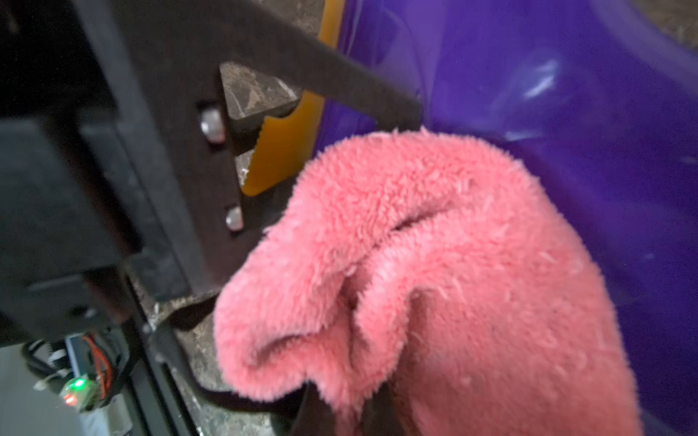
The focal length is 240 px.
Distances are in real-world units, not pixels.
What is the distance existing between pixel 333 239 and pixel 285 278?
0.051 feet

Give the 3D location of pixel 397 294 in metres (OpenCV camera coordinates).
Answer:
(0.014, 0.021, 0.069)

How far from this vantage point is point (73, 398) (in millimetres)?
211

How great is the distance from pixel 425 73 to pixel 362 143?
3.2cm

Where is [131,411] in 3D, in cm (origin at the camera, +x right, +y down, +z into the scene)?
(-18.8, 15.9, 21.2)

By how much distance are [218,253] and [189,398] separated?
196 millimetres

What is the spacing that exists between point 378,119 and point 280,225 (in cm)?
3.9

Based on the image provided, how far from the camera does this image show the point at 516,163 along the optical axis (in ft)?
0.21

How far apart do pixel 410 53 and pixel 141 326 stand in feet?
0.95

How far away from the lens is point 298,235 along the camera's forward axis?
0.06 meters

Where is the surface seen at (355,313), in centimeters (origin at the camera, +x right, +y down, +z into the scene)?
(0.2, 2.7, 7.2)

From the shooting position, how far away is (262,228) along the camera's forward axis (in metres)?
0.07

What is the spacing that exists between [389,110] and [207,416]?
0.737 ft

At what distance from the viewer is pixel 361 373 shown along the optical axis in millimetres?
67

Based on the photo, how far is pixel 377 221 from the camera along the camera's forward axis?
0.221 feet

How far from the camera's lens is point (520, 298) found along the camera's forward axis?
0.07 metres

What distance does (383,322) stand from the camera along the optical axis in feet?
0.23

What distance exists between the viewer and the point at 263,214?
70 mm
